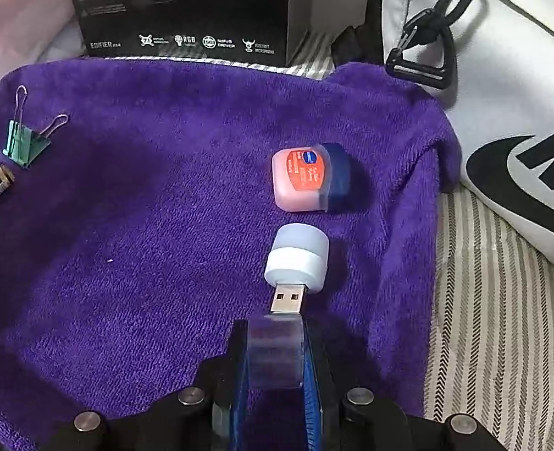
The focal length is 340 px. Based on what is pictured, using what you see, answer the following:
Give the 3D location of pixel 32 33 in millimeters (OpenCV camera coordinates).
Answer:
(-237, -192, 225)

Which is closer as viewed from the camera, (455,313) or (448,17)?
(448,17)

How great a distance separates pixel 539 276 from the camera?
5.80 inches

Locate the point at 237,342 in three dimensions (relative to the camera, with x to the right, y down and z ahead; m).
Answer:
(-0.012, 0.036, 0.101)

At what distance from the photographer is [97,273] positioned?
141mm

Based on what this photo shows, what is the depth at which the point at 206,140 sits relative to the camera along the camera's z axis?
0.619ft

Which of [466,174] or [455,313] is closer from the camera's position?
[455,313]

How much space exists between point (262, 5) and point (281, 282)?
0.202 metres

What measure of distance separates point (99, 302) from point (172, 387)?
52 mm

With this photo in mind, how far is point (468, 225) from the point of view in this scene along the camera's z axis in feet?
0.545

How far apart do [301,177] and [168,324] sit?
0.085m

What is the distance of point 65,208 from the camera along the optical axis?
6.40 inches

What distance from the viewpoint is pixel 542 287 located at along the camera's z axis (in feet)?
0.472

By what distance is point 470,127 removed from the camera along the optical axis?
0.141m

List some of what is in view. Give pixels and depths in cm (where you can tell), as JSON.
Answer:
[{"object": "small white USB light", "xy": [297, 259], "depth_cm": 12.2}, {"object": "pink balm jar", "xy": [308, 179], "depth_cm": 14.9}, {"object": "white Nike bag", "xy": [544, 91], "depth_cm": 10.0}, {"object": "clear plastic cap", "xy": [275, 352]}]

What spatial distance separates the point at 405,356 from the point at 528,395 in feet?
0.291

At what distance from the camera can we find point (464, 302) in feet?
0.462

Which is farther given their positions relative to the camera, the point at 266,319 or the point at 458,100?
the point at 458,100
